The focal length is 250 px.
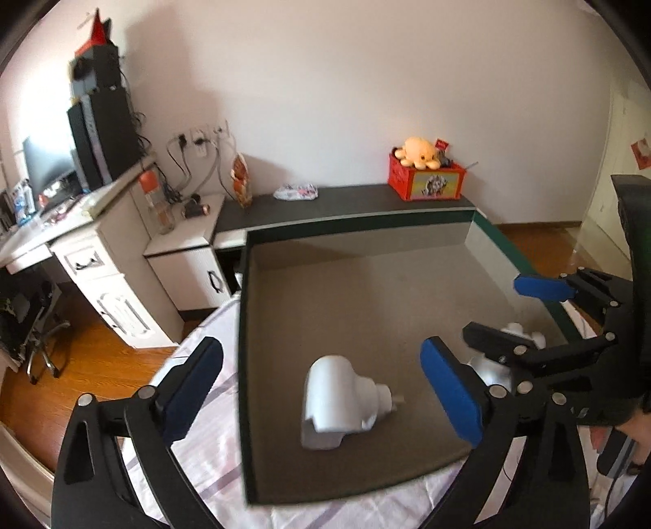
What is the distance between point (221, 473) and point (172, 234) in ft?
3.09

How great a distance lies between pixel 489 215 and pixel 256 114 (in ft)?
5.20

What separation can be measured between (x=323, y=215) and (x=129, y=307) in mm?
861

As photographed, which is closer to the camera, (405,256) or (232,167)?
(405,256)

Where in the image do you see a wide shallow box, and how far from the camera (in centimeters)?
[245, 326], 17.0 centimeters

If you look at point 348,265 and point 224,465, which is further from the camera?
point 348,265

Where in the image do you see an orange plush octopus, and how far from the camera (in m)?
(418, 152), 0.915 m

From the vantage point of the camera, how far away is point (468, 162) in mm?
1165

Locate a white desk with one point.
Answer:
(93, 245)

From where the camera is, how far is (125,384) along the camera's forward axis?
813mm

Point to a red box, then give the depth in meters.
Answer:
(426,184), 0.993 meters

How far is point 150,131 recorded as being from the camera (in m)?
0.81

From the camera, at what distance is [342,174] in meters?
1.14

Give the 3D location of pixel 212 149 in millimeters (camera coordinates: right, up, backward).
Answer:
(-472, 522, -941)

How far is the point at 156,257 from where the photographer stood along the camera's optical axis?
32.42 inches

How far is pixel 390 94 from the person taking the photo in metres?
0.90

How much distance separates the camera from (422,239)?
284mm

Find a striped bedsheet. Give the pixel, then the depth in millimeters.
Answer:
[204,459], 131 millimeters

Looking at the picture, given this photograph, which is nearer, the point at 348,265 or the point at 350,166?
the point at 348,265

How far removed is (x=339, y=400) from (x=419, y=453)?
0.08 m

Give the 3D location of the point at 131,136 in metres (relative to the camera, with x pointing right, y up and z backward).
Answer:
(-0.786, 0.550, -0.714)

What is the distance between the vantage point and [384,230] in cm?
26.8
